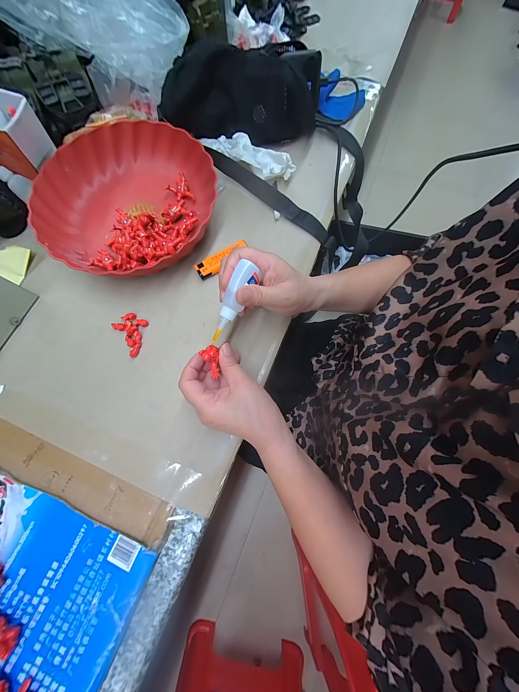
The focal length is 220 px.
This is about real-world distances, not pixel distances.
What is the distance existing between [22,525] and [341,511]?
330 millimetres

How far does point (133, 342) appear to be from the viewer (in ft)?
0.932

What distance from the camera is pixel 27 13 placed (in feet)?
0.798

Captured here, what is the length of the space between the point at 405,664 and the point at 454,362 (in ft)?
0.622

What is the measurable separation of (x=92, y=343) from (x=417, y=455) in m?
0.366

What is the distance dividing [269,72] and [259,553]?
1316mm

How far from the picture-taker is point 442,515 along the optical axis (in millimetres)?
142

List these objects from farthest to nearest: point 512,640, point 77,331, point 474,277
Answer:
1. point 77,331
2. point 474,277
3. point 512,640

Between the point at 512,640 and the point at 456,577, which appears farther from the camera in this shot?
the point at 456,577

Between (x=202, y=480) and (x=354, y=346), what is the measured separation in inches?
9.08

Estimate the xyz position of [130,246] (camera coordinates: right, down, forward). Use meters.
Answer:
(-0.158, -0.122, 0.272)

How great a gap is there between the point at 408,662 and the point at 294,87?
0.604 m

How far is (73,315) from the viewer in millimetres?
301

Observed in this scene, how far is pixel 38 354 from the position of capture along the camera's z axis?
0.285 metres

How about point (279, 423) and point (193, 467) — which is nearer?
point (279, 423)

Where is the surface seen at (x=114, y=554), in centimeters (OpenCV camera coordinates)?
(-14.6, 20.8, 22.1)

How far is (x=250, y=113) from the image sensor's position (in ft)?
1.149

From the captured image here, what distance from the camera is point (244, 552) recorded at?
2.824 feet

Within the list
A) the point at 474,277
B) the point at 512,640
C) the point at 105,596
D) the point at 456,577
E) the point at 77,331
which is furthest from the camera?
the point at 77,331

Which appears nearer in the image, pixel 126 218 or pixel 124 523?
pixel 124 523

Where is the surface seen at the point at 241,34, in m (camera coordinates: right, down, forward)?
(-0.037, -0.635, 0.450)

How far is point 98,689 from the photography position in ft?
0.651

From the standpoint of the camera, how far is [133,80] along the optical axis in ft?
1.055
